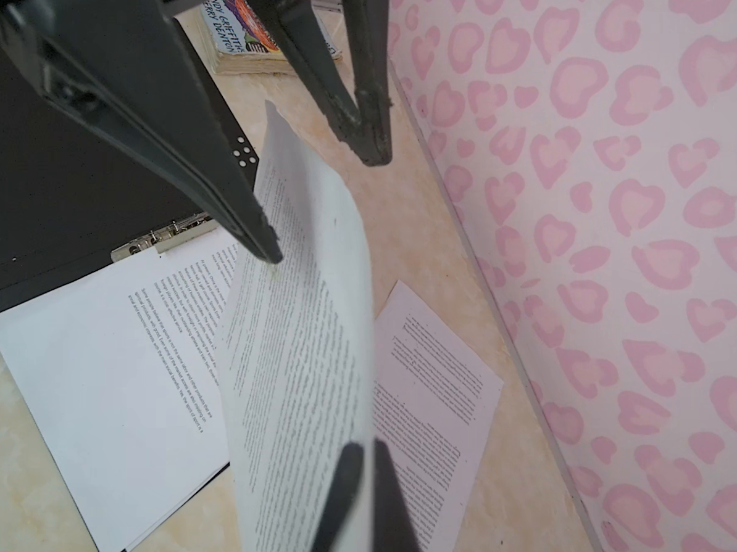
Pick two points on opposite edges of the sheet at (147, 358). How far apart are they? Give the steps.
Actual size ~ 21.1 cm
Opposite edges: (104, 268), (206, 481)
Size in pixels = sqrt((206 - 104)**2 + (481 - 268)**2) = 236 px
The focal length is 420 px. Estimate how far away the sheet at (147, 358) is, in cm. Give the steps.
Depth = focal length * actual size / size in pixels = 420 * 21.1 / 236 = 37.6 cm
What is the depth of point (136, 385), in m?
0.382
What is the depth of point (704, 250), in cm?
45.6
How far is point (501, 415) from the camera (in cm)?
57.5
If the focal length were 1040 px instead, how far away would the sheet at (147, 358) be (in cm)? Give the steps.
Depth = focal length * actual size / size in pixels = 1040 * 21.1 / 236 = 93.0 cm
